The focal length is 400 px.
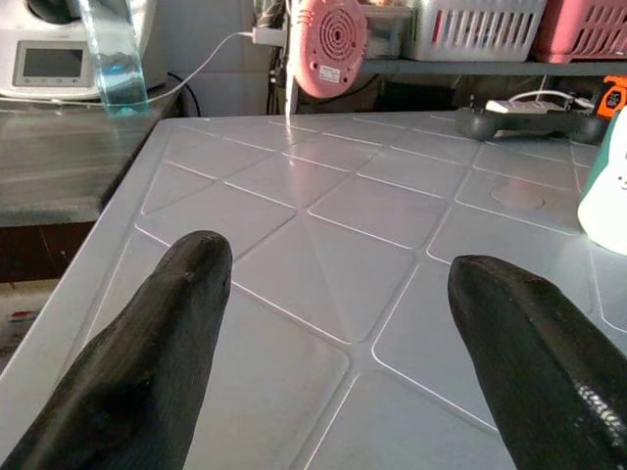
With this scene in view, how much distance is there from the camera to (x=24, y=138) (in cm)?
51.1

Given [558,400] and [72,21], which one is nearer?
[558,400]

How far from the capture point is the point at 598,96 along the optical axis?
59.5cm

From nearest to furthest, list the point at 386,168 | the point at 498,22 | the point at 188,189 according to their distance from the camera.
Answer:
1. the point at 188,189
2. the point at 386,168
3. the point at 498,22

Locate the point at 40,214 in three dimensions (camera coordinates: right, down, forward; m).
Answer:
(-0.241, -0.014, 0.342)

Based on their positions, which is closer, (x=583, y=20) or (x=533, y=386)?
(x=533, y=386)

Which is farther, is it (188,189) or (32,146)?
(32,146)

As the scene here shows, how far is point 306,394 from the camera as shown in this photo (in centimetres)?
17.1

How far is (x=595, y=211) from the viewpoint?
294 mm

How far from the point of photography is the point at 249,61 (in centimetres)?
95.3

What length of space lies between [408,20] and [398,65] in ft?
0.245

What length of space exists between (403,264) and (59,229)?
30.2cm

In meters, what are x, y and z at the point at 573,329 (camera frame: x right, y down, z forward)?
(0.043, 0.016, 0.065)

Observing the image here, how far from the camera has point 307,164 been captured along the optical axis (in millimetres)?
446

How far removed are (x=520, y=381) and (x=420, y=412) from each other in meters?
0.107

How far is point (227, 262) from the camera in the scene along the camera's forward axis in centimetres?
10.0

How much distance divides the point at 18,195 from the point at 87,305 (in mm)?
213

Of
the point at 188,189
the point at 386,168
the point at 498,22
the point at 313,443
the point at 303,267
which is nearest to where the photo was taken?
the point at 313,443

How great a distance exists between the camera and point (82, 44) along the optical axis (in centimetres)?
66.0

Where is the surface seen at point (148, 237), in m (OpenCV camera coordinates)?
(-0.125, 0.004, 0.293)

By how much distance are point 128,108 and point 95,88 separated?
78 millimetres

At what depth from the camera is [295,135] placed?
21.87 inches

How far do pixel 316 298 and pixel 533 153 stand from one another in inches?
16.44
